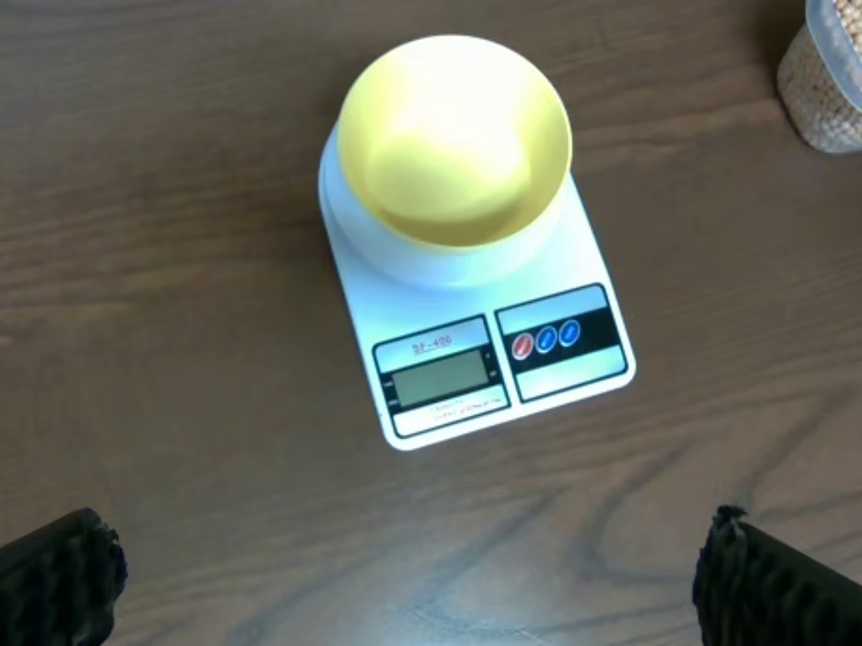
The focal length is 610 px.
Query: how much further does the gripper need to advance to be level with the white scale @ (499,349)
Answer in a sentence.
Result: Only counting the approach direction, the white scale @ (499,349) is forward of the fingertip plane by 0.242 m.
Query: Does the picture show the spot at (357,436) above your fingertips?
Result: Yes.
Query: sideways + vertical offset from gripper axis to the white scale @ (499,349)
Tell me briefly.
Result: You'd move 0.048 m right and 0.087 m down.
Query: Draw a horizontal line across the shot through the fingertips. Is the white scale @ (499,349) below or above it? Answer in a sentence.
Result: The white scale @ (499,349) appears above the fingertips in the shot.
